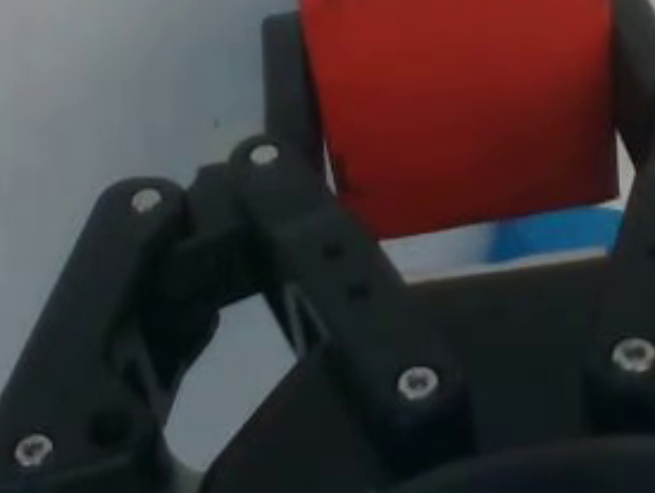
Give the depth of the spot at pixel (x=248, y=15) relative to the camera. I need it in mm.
373 mm
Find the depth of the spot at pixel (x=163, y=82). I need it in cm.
38.2 cm
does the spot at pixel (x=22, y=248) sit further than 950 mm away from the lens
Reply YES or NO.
NO
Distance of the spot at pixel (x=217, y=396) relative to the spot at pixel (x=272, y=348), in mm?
25 mm
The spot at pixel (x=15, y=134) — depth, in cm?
38.9 cm
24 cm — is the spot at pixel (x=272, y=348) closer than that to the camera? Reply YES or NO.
NO
